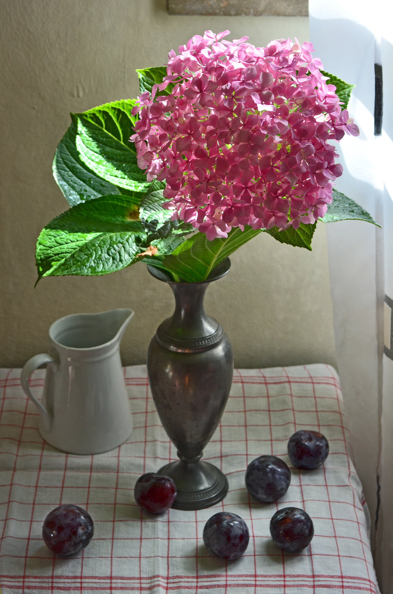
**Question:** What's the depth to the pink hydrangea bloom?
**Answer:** 70.3 cm.

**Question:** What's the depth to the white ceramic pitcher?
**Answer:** 99.5 cm.

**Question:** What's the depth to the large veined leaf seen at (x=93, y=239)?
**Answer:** 80.4 cm.

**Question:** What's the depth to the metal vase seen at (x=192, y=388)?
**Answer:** 89.3 cm.

